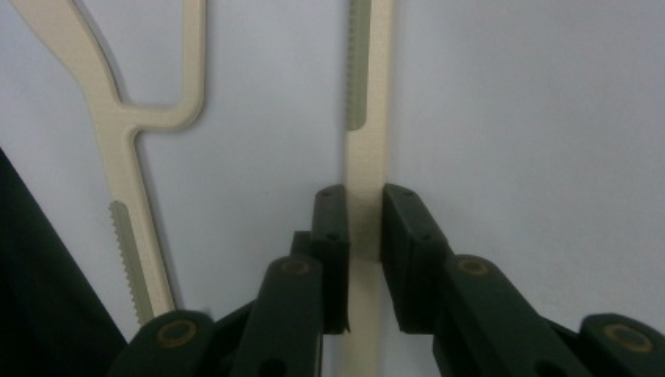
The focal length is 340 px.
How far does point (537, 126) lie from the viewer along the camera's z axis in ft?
0.35

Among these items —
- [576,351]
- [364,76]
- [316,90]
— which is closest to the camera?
[576,351]

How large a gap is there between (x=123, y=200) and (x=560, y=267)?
140mm

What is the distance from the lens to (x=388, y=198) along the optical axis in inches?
3.34

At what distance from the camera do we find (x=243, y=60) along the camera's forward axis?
0.11 meters

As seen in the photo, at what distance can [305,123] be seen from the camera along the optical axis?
4.24 inches

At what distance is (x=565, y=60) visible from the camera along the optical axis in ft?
0.34

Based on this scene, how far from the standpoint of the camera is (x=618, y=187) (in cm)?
10.8

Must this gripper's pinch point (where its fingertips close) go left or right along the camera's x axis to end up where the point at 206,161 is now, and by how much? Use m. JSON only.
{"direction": "left", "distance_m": 0.049}

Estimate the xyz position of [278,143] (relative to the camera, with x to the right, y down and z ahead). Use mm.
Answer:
(-17, -14, 109)

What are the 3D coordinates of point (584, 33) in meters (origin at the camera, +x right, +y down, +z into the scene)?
(0.076, -0.047, 0.102)

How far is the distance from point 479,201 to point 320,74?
65 millimetres

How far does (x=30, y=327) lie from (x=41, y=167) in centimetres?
5.6

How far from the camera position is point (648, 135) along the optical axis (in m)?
0.11

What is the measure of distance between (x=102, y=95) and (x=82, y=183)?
1.44 inches

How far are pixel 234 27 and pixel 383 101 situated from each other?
54mm

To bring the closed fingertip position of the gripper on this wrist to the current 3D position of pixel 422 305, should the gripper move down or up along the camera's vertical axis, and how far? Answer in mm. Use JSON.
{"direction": "down", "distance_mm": 18}

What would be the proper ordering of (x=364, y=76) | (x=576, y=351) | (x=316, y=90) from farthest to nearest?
(x=316, y=90) → (x=364, y=76) → (x=576, y=351)

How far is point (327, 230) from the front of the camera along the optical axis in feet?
0.24

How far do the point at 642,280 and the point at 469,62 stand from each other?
0.09 meters

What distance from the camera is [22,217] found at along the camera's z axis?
112mm

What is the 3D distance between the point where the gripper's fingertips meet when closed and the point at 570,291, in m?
0.08

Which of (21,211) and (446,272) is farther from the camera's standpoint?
(21,211)

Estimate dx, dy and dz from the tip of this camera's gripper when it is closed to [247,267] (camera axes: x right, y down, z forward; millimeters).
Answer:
(-37, 20, 1)

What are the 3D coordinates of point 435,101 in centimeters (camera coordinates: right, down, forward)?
(3.2, -2.7, 10.6)

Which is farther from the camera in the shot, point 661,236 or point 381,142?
point 661,236

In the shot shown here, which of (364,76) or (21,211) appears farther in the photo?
(21,211)
